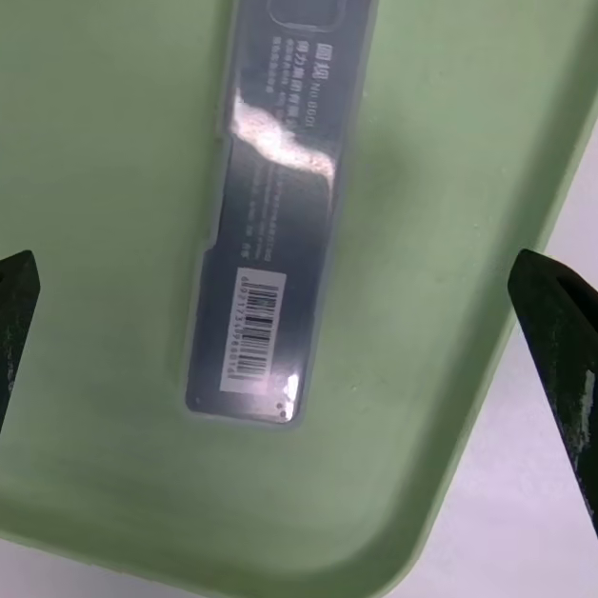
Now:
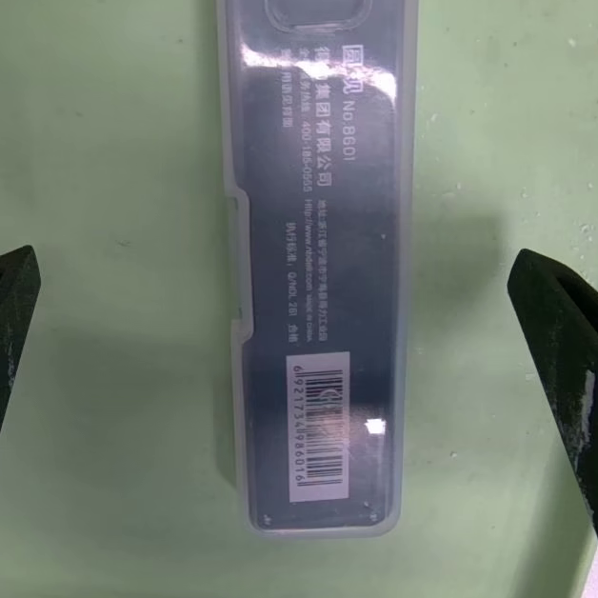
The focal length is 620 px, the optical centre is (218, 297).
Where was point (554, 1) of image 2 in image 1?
[474, 50]
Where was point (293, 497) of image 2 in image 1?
[223, 386]
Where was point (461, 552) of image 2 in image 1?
[349, 475]
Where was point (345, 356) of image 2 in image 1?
[282, 277]
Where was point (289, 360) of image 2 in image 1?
[239, 271]
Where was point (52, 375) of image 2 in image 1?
[49, 262]
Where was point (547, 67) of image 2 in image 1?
[463, 96]
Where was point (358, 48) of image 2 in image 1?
[328, 47]
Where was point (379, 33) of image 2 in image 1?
[344, 40]
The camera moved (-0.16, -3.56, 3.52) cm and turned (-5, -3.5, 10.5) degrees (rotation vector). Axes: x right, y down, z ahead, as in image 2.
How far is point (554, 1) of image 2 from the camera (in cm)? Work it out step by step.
In image 1: (474, 50)
Lens distortion: small
Without the rotation = (474, 50) rotated by (5, 3.5, -10.5) degrees = (473, -72)
Shift in x = 473 - 554 = -81 px
Pixels from centre = 473 - 218 = 255 px
Depth = (focal length * move right - pixels from centre * move ahead) / shift = (620 * (-0.16) - 255 * 3.52) / (-81) = (-99.2 - 897.6) / (-81) = -996.8 / (-81) = 12.3 cm
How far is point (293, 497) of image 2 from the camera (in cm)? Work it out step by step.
In image 1: (223, 386)
Lens distortion: small
Without the rotation = (223, 386) rotated by (5, 3.5, -10.5) degrees = (272, 326)
Shift in y = 326 - 497 = -171 px
Pixels from centre = 326 - 297 = 29 px
Depth = (focal length * move down - pixels from centre * move ahead) / shift = (620 * (-3.56) - 29 * 3.52) / (-171) = (-2207.2 - 102.08) / (-171) = -2309.28 / (-171) = 13.5 cm
